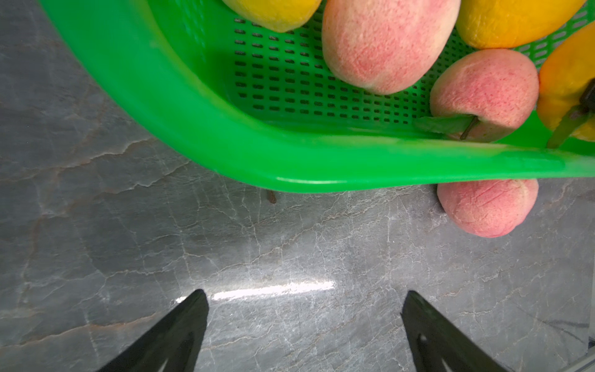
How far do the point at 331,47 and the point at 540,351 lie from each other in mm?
535

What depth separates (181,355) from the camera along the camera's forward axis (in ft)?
0.268

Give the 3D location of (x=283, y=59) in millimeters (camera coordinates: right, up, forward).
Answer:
(-13, 84, 150)

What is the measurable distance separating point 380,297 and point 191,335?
0.169 metres

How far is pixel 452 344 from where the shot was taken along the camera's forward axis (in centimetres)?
6.4

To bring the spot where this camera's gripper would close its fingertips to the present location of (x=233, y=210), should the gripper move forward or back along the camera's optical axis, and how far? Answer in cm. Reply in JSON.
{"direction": "forward", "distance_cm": 4.8}

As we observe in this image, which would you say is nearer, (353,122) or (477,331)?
(353,122)

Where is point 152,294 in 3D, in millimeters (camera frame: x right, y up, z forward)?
(-91, -63, 126)

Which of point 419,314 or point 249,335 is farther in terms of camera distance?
point 249,335

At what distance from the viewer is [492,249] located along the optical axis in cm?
26.9

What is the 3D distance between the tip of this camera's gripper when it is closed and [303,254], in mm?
70

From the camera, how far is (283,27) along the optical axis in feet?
0.405

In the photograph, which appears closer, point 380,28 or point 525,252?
point 380,28

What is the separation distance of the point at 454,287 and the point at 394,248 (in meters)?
0.109

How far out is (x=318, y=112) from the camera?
16.4cm

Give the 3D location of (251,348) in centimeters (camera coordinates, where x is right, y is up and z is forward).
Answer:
(-3.7, -11.2, 15.1)

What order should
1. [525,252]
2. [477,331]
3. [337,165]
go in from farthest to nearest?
[525,252] → [477,331] → [337,165]

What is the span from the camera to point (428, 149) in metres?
0.081

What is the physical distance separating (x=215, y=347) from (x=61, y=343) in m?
0.080

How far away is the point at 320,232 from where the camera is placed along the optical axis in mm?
170

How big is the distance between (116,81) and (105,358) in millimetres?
154

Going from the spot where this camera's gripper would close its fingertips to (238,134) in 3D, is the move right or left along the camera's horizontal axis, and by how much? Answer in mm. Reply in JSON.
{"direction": "left", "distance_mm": 16}

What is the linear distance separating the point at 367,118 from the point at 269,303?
0.530 ft

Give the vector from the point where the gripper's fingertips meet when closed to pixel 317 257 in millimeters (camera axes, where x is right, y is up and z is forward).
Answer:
(13, -5, 75)

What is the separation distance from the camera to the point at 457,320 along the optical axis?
9.66 inches

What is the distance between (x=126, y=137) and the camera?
119 millimetres

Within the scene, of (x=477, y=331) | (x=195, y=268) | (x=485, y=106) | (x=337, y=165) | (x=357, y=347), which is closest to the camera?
(x=337, y=165)
